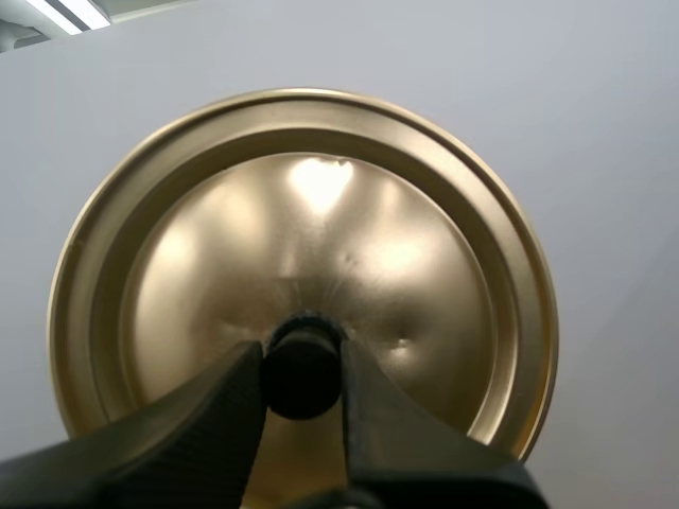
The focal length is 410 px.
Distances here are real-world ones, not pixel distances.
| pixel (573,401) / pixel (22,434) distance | 58.7 centimeters |
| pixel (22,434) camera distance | 40.1 centimeters |
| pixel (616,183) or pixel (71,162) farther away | pixel (616,183) |
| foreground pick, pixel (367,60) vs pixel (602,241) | pixel (367,60) |
